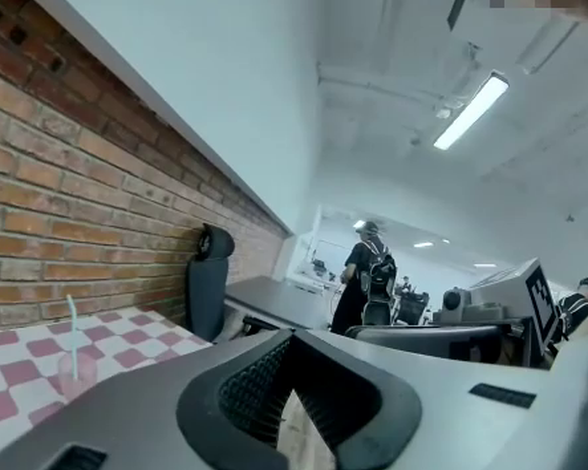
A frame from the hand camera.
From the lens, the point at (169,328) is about 0.63 m away.
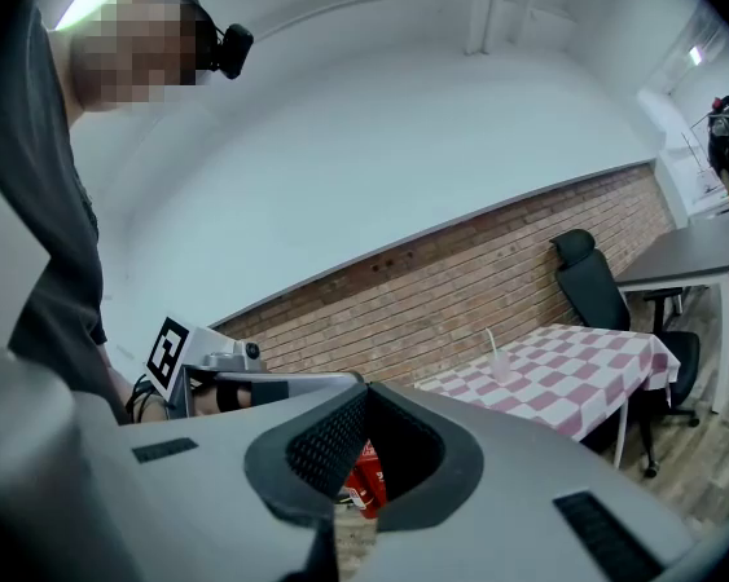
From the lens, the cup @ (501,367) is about 0.60 m away.
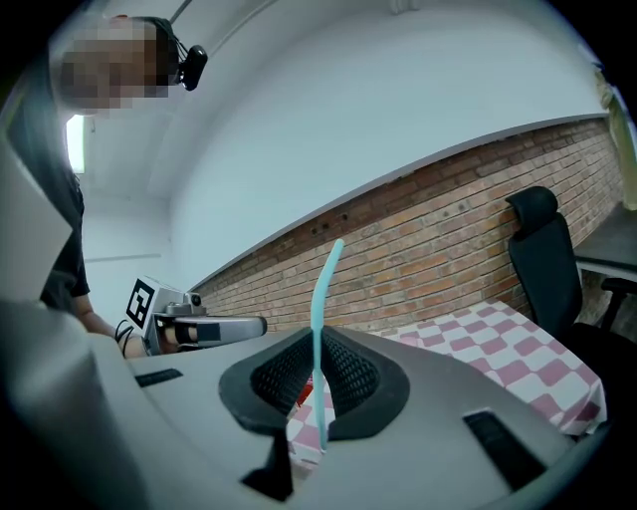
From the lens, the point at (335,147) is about 0.62 m away.
